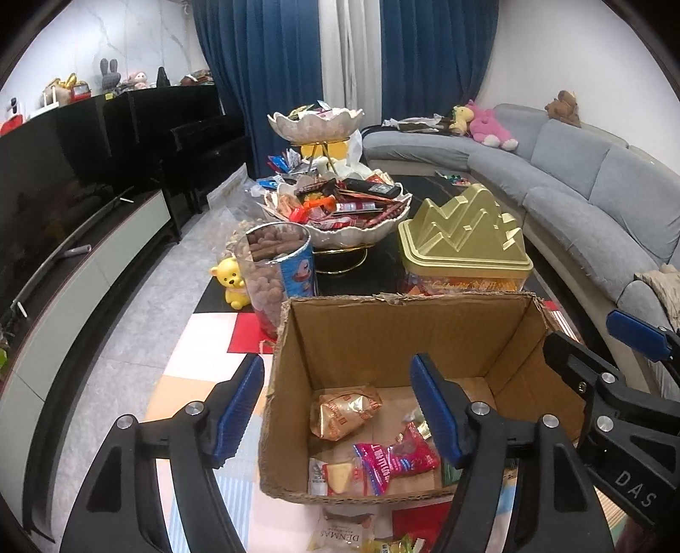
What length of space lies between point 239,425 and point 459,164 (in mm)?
1953

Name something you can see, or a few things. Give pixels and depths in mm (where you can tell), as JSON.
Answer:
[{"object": "gold packet", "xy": [344, 415], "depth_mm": 223}, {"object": "open cardboard box", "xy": [293, 340]}, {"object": "yellow wedge packet", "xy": [338, 477], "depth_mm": 205}, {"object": "gold-lidded tin", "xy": [463, 238], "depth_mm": 312}, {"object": "pink-red packet", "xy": [395, 460], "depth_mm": 200}]

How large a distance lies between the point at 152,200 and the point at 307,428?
1514mm

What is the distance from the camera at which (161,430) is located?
0.203ft

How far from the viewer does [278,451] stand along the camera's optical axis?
136 millimetres

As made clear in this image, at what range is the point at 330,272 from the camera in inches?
18.72

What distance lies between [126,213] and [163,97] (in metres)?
0.958

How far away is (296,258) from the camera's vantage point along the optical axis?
0.286m

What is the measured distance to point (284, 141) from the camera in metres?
2.164

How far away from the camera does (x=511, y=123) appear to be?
157.2cm

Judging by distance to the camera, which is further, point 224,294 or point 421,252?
point 224,294

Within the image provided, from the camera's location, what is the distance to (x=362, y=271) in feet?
1.571

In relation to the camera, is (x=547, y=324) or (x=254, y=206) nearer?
(x=547, y=324)

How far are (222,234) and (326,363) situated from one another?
1.004 ft

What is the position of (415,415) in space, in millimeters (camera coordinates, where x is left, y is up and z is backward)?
(-87, -139, -255)

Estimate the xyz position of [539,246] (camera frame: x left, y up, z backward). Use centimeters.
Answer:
(-95.7, 19.9, -95.5)

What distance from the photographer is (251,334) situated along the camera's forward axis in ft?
1.231

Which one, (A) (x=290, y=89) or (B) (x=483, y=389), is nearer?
(B) (x=483, y=389)
